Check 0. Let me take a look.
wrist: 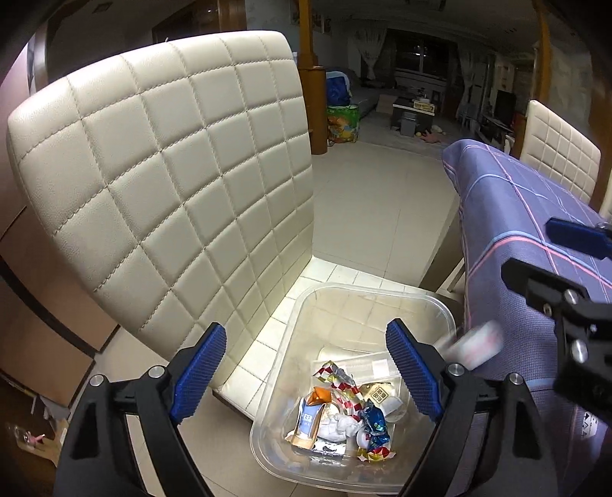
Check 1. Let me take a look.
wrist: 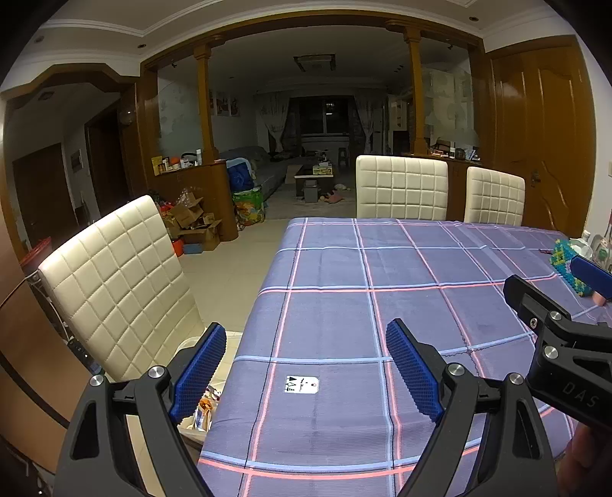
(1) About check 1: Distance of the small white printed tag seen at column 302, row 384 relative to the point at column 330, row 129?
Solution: Close to 5971mm.
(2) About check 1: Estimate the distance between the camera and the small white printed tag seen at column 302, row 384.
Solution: Estimated at 281mm.
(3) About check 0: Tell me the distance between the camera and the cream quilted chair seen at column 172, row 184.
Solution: I'd say 196mm.
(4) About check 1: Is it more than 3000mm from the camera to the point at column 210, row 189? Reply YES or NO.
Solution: NO.
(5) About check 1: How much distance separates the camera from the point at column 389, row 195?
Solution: The depth is 863mm.
